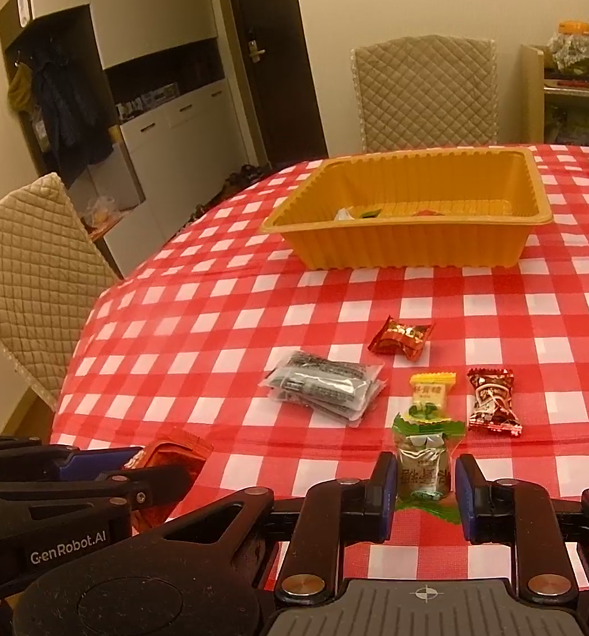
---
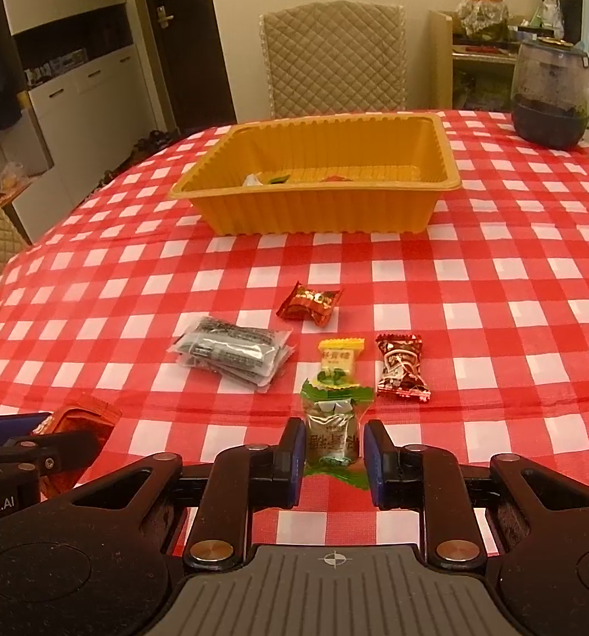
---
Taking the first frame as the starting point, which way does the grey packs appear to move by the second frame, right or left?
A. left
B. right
A
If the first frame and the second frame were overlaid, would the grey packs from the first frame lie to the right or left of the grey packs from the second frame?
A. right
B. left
A
